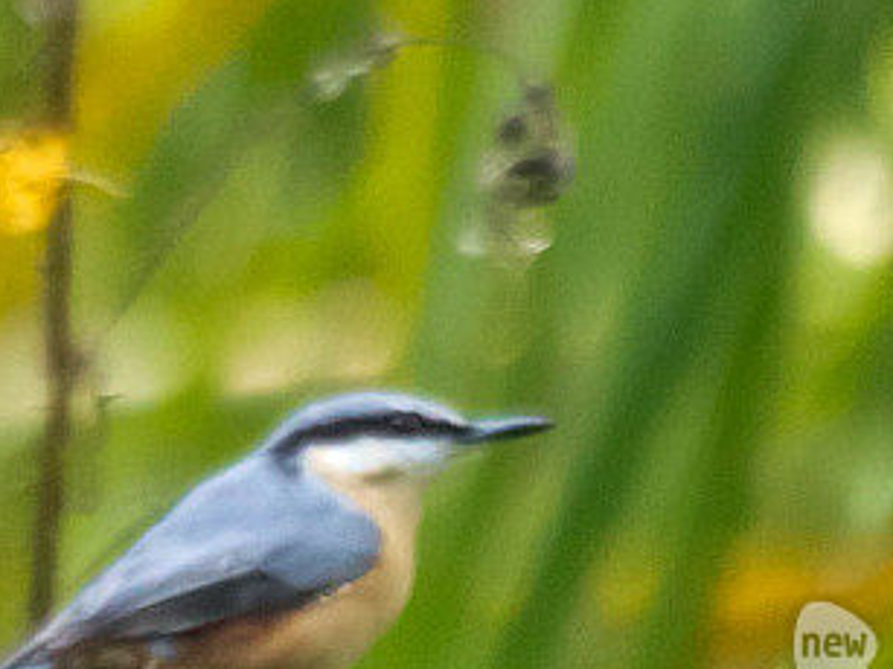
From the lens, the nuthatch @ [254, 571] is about 86.3 cm away.
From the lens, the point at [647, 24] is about 104.6 cm away.
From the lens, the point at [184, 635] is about 85.5 cm away.
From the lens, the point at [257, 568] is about 86.4 cm away.
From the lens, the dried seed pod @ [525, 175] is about 86.8 cm away.
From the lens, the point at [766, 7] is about 105.1 cm away.
